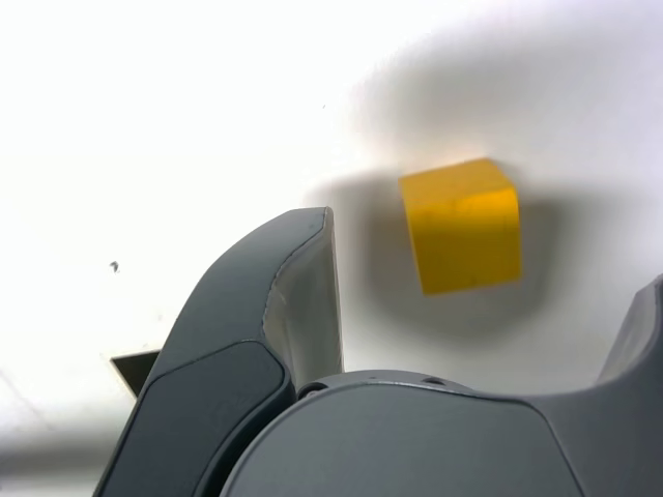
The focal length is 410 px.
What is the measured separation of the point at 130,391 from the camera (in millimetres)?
264

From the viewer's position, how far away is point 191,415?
0.065 meters

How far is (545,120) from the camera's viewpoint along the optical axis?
0.172m

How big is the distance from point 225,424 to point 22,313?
9.47 inches

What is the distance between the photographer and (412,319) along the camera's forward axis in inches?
8.84

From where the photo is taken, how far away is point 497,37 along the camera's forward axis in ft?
0.519

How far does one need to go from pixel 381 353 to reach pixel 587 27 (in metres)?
0.182

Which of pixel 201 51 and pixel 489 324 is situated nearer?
pixel 201 51

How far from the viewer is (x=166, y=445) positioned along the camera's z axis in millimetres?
62

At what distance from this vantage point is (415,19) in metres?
0.157

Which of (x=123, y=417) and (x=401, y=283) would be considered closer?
(x=401, y=283)

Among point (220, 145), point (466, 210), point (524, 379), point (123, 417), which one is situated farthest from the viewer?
point (123, 417)

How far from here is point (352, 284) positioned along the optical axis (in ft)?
0.710

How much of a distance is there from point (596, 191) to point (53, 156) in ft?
0.839

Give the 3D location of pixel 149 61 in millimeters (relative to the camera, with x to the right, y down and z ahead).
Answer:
(-76, -79, 170)

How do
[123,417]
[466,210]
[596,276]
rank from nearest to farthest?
1. [466,210]
2. [596,276]
3. [123,417]

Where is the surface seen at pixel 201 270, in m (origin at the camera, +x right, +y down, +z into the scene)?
(-0.068, 0.012, 0.217)

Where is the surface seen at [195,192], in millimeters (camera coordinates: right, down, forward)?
(-65, -28, 196)

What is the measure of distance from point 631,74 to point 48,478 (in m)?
0.451

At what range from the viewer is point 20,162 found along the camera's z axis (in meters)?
0.194

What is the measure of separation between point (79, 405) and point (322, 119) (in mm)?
253

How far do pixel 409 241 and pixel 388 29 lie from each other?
3.75 inches
